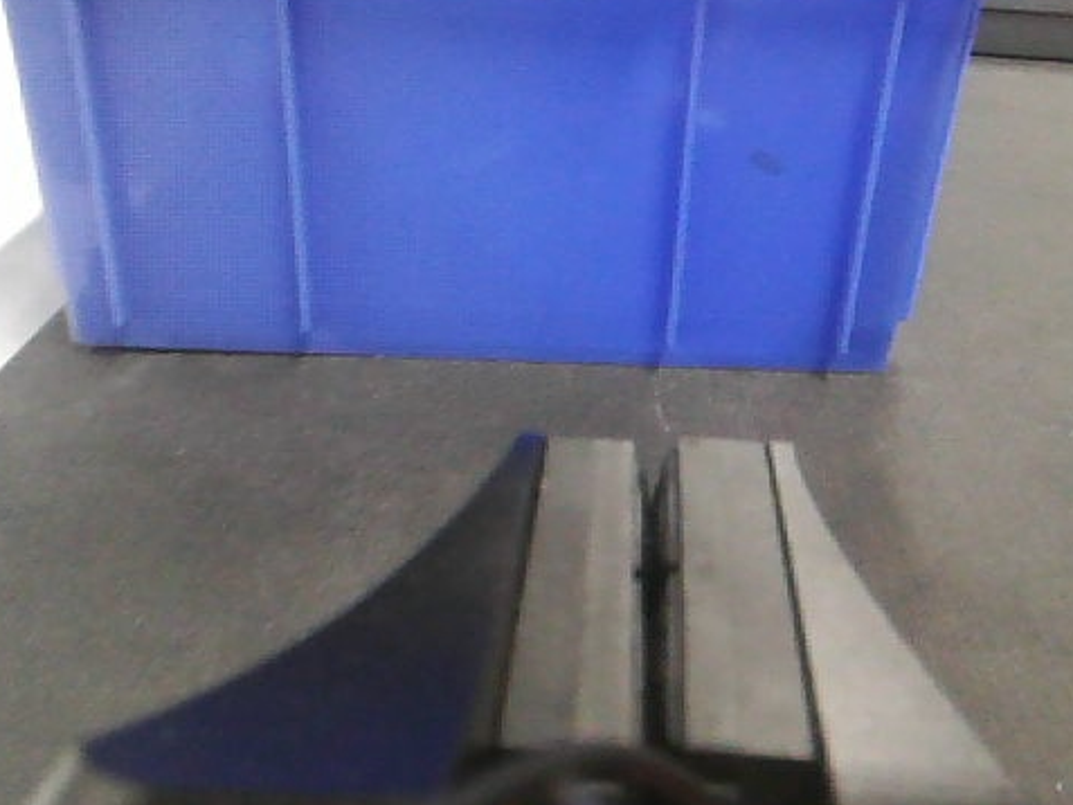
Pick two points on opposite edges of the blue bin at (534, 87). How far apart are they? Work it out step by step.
Actual size ≈ 31.6 cm
Endpoints: (21, 70), (954, 101)
Apparent size = √((954 - 21)² + (101 - 70)²) = 934 px
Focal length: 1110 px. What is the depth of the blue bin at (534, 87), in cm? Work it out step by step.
Depth = focal length · actual size / apparent size = 1110 · 31.6 / 934 = 37.6 cm
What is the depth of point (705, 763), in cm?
7.5
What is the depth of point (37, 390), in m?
0.387
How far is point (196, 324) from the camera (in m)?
0.411
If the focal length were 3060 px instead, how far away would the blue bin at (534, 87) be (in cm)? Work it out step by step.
Depth = focal length · actual size / apparent size = 3060 · 31.6 / 934 = 103.5 cm
